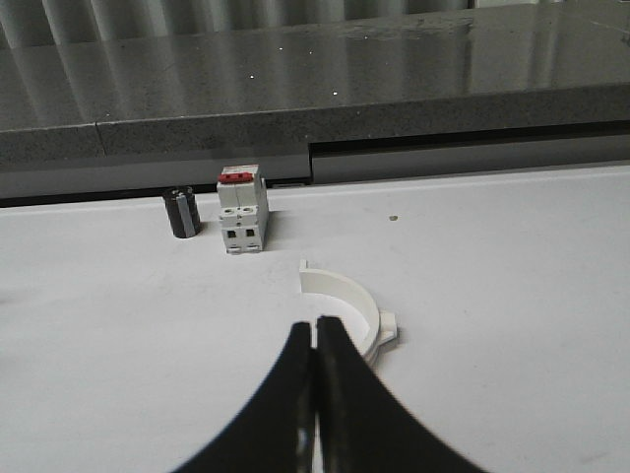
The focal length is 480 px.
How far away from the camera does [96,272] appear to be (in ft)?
1.508

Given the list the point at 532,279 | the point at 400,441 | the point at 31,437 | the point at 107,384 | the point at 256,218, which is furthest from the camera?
the point at 256,218

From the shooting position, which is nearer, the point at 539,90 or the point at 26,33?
the point at 539,90

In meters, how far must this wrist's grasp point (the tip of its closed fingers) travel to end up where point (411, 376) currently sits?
0.221

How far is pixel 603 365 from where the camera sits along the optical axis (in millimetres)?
312

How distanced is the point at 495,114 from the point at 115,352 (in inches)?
16.73

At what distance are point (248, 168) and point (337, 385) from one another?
394 mm

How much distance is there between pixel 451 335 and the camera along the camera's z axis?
1.138ft

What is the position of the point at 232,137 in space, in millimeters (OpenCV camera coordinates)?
(-87, -97, 537)

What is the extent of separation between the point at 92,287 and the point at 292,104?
0.903 ft

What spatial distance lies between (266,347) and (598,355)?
223 millimetres

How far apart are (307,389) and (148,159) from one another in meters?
0.527

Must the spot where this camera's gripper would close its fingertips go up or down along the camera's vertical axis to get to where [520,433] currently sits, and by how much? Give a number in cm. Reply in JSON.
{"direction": "down", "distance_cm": 8.5}

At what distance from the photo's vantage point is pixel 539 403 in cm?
29.1

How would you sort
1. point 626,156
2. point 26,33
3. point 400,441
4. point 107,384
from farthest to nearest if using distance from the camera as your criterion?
1. point 26,33
2. point 626,156
3. point 107,384
4. point 400,441

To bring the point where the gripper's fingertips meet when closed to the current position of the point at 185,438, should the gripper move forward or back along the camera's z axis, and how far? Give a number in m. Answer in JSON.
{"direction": "forward", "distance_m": 0.178}

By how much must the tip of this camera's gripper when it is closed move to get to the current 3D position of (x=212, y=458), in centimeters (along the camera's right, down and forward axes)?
(-1.6, -0.2, -5.3)

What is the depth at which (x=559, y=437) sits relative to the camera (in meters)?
0.272

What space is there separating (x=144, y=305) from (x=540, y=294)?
0.319 meters

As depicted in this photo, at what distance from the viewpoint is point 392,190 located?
54.6 cm

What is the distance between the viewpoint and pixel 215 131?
0.534m

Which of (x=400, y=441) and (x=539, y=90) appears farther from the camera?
(x=539, y=90)

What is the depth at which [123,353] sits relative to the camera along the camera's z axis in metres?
0.362

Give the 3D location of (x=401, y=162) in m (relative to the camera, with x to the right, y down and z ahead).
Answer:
(0.103, -0.073, 0.561)

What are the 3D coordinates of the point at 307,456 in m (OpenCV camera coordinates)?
(-0.001, 0.030, 0.063)

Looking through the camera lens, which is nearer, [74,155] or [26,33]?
[74,155]

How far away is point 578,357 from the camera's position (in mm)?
319
